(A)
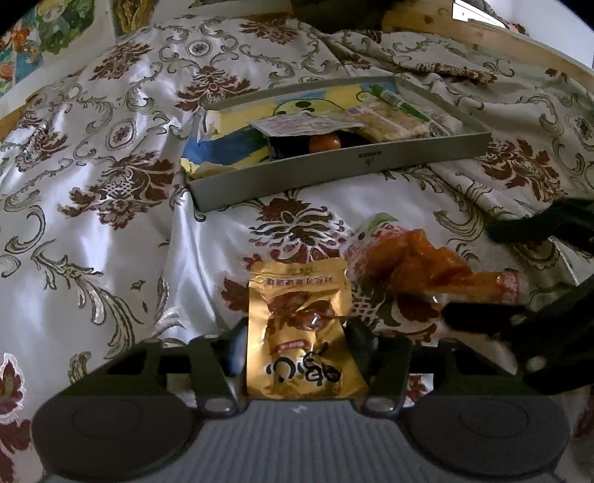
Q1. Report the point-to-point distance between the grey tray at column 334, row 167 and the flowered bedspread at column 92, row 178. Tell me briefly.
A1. roughly 32cm

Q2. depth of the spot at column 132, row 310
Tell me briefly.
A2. Estimated at 16cm.

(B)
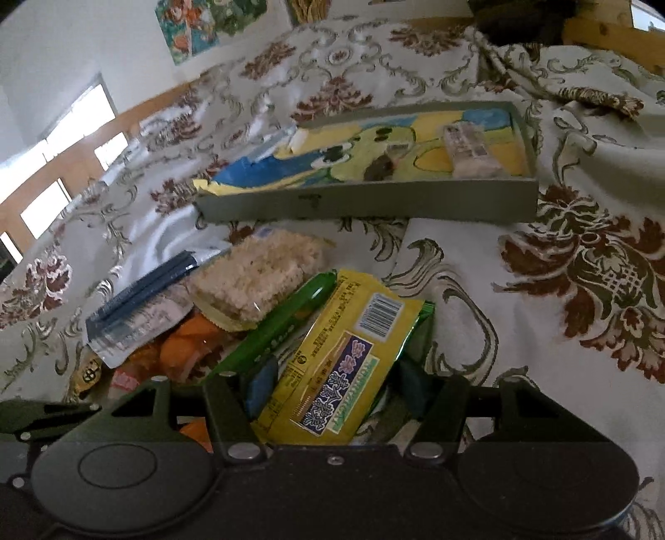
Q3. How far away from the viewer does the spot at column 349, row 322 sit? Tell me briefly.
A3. Close to 14cm.

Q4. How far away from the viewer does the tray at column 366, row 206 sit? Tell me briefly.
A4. Its depth is about 25cm.

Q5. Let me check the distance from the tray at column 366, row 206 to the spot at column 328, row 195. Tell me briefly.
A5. Straight line: 3cm.

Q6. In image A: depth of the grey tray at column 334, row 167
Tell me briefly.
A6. Close to 25cm.

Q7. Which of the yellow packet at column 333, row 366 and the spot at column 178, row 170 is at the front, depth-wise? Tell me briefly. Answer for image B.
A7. The yellow packet at column 333, row 366 is closer.

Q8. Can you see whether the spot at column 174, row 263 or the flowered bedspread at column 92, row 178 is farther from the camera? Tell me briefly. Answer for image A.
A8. The flowered bedspread at column 92, row 178 is further away.

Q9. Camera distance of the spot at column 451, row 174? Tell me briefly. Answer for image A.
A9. It's roughly 25cm from the lens.

